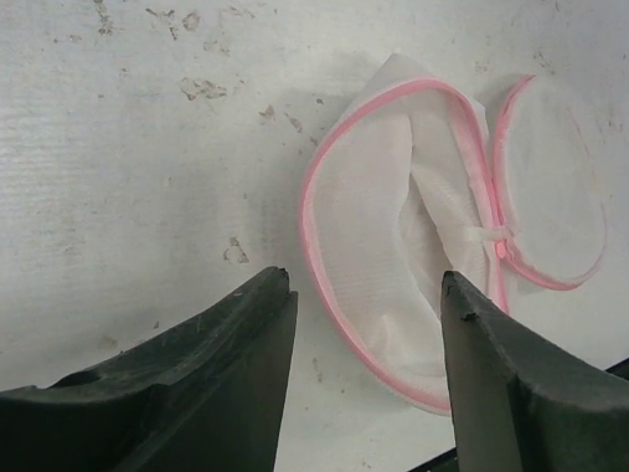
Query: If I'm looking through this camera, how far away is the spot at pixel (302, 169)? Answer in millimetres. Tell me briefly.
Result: From the viewpoint of this photo, the spot at pixel (302, 169) is 290 mm away.
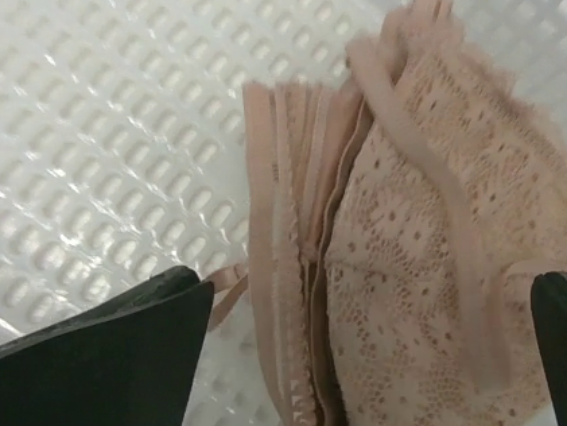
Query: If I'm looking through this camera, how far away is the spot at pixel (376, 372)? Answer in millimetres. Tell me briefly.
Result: From the viewpoint of this photo, the spot at pixel (376, 372) is 169 mm away.
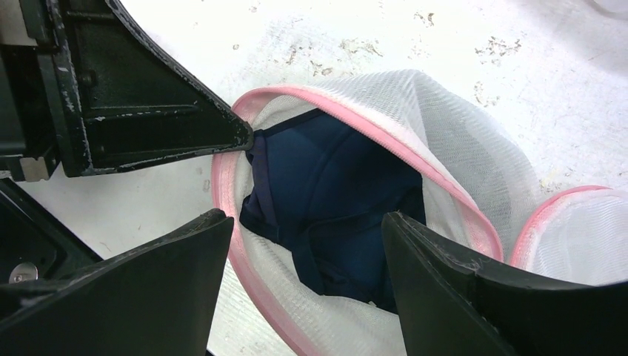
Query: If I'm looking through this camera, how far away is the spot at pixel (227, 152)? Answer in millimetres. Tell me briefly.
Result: From the viewpoint of this photo, the spot at pixel (227, 152) is 178 mm away.
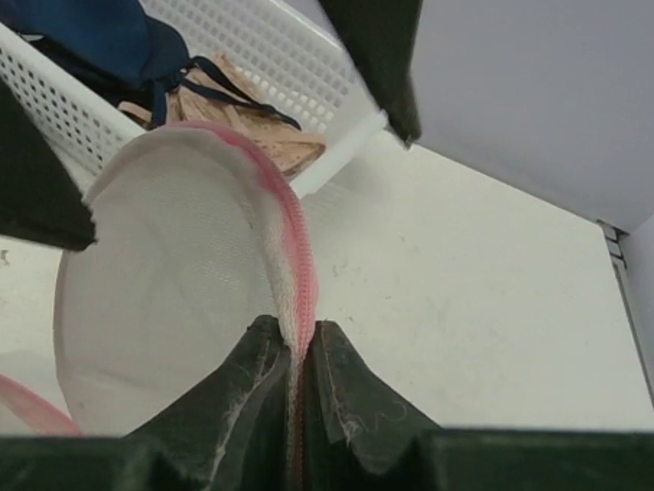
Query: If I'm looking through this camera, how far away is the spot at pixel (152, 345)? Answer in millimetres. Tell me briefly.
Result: From the viewpoint of this photo, the spot at pixel (152, 345) is 194 mm away.
